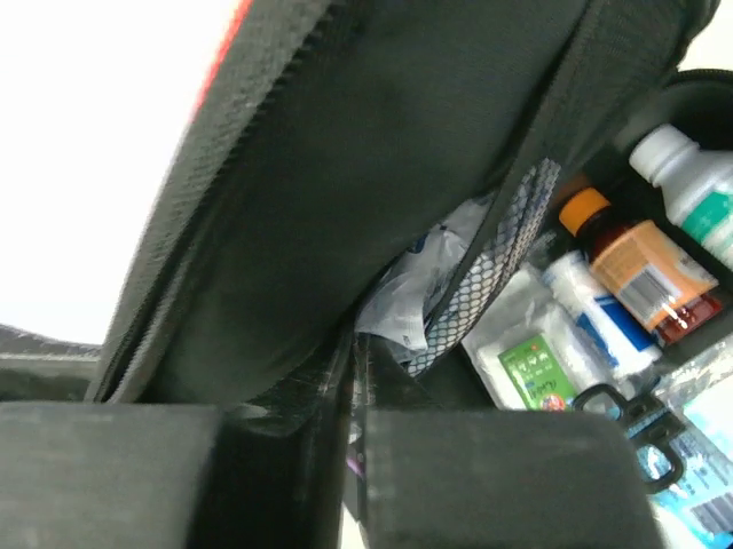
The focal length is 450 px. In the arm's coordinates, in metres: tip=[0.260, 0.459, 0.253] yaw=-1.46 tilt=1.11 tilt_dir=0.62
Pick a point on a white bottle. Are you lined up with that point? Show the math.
White bottle: pixel (687, 172)
Going straight down, the gripper lands at: (580, 306)
Error right in the image ≈ 0.061 m
Error up in the image ≈ 0.074 m
Image right, in the arm's axes = (cos(yaw), sin(yaw)) = (cos(-1.46), sin(-1.46)) = (0.111, -0.994)
Image up, in the arm's axes = (-sin(yaw), cos(yaw)) = (0.994, 0.111)
Move = error right · image right + error up · image up = 0.061 · (0.111, -0.994) + 0.074 · (0.994, 0.111) = (0.080, -0.052) m
Goal = tip + move = (0.260, 0.459) + (0.080, -0.052) = (0.340, 0.407) m
Length of the move = √(0.080² + (-0.052)²) = 0.095 m
Lined up (within 0.02 m)? 0.095 ≥ 0.02, so no
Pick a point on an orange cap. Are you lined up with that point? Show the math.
Orange cap: pixel (584, 209)
Going straight down, the gripper lands at: (580, 306)
Error right in the image ≈ 0.005 m
Error up in the image ≈ 0.061 m
Image right, in the arm's axes = (cos(yaw), sin(yaw)) = (cos(-1.46), sin(-1.46)) = (0.111, -0.994)
Image up, in the arm's axes = (-sin(yaw), cos(yaw)) = (0.994, 0.111)
Move = error right · image right + error up · image up = 0.005 · (0.111, -0.994) + 0.061 · (0.994, 0.111) = (0.061, 0.002) m
Goal = tip + move = (0.260, 0.459) + (0.061, 0.002) = (0.321, 0.461) m
Length of the move = √(0.061² + 0.002²) = 0.061 m
Lined up (within 0.02 m)? 0.061 ≥ 0.02, so no
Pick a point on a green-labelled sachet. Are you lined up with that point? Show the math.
Green-labelled sachet: pixel (533, 371)
Going straight down, the gripper lands at: (580, 306)
Error right in the image ≈ -0.031 m
Error up in the image ≈ -0.045 m
Image right, in the arm's axes = (cos(yaw), sin(yaw)) = (cos(-1.46), sin(-1.46)) = (0.111, -0.994)
Image up, in the arm's axes = (-sin(yaw), cos(yaw)) = (0.994, 0.111)
Move = error right · image right + error up · image up = -0.031 · (0.111, -0.994) + (-0.045) · (0.994, 0.111) = (-0.048, 0.026) m
Goal = tip + move = (0.260, 0.459) + (-0.048, 0.026) = (0.212, 0.485) m
Length of the move = √((-0.048)² + 0.026²) = 0.055 m
Lined up (within 0.02 m)? 0.055 ≥ 0.02, so no
